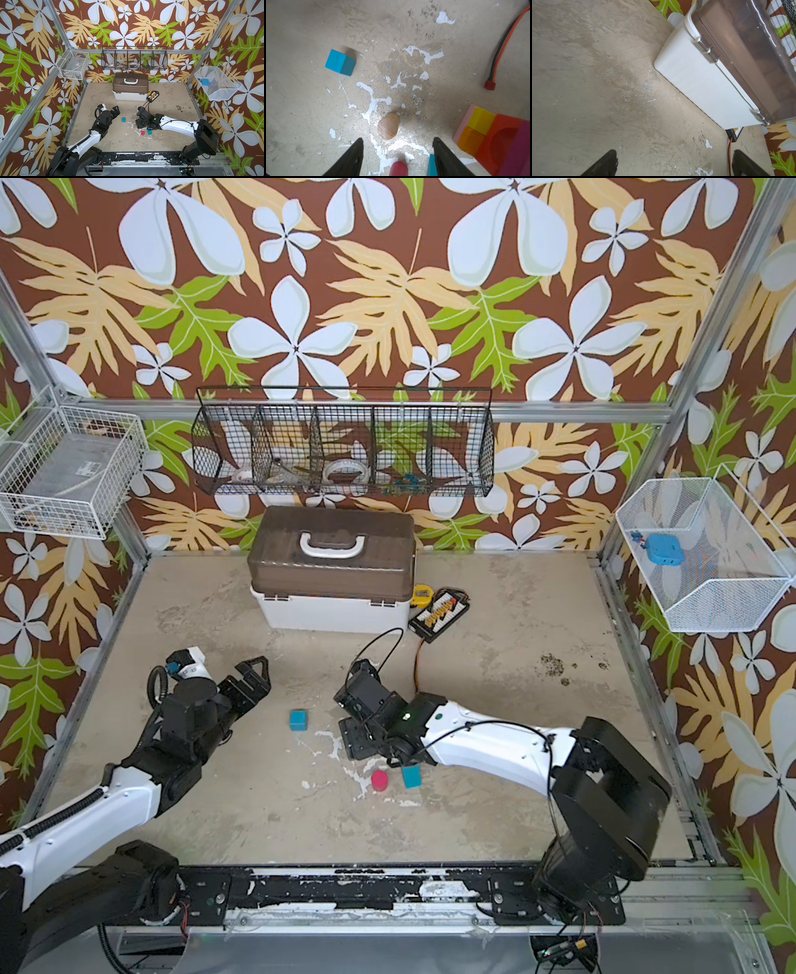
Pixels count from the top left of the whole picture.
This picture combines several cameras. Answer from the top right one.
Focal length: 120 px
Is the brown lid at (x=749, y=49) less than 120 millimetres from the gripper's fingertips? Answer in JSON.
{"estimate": false}

